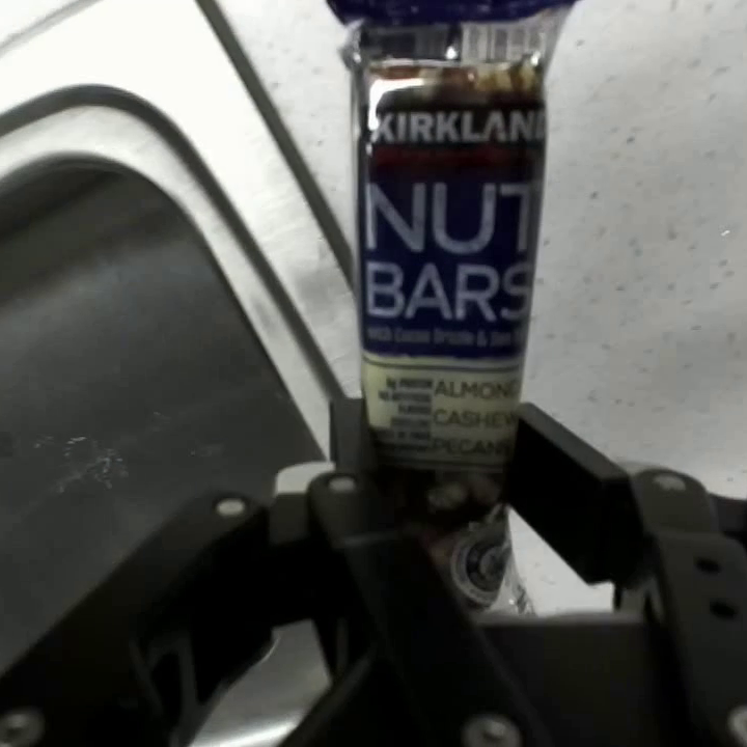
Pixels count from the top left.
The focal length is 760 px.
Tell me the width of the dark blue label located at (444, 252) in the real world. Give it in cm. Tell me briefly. I'd put it at 3.0 centimetres.
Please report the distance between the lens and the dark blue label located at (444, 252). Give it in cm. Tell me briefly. That's 12.9 centimetres.
